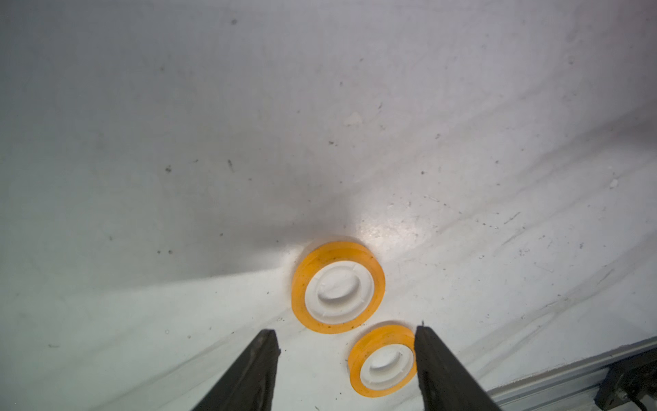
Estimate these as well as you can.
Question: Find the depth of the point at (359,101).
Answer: 4.1 in

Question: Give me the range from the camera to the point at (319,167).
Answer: 4.4 in

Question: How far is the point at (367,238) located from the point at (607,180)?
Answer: 7.3 in

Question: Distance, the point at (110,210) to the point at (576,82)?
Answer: 9.6 in

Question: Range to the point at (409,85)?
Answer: 4.2 in

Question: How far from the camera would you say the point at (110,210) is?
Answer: 3.7 in

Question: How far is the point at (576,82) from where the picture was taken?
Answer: 5.1 in

